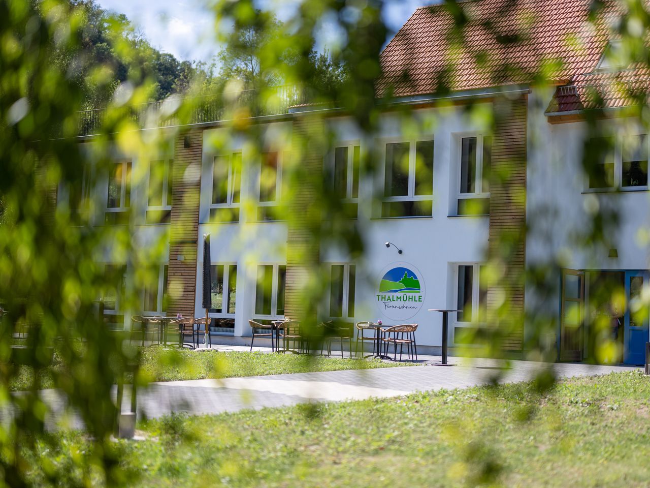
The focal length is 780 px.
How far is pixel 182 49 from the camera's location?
4.80 feet

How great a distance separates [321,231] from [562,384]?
10035 millimetres

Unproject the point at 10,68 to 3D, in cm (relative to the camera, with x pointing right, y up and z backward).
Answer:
(-78, 43, -193)

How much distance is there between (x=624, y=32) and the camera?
1635 mm

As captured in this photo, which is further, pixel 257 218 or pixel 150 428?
pixel 150 428

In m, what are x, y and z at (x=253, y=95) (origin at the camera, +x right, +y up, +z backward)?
(-0.13, 0.27, -1.43)

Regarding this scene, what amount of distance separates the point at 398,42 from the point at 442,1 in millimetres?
116

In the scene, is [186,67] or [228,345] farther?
[228,345]

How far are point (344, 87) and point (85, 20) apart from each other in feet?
2.91

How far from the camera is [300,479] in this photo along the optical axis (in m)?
4.89

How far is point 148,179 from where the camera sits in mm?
1597

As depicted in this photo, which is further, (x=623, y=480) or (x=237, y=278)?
(x=623, y=480)

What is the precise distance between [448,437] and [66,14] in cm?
139

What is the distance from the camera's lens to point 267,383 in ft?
35.7

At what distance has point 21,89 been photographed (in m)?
1.90

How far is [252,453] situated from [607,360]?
4461mm

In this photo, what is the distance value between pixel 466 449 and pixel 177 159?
811 millimetres

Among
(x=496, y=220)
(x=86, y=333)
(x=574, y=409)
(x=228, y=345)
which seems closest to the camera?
(x=496, y=220)

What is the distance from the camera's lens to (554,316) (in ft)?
4.73

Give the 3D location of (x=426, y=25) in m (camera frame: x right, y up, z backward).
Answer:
(0.21, 0.45, -1.60)

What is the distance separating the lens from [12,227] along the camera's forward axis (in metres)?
1.80

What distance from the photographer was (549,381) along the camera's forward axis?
1.39 metres

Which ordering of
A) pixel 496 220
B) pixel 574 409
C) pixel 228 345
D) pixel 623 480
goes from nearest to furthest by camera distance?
pixel 496 220
pixel 623 480
pixel 574 409
pixel 228 345
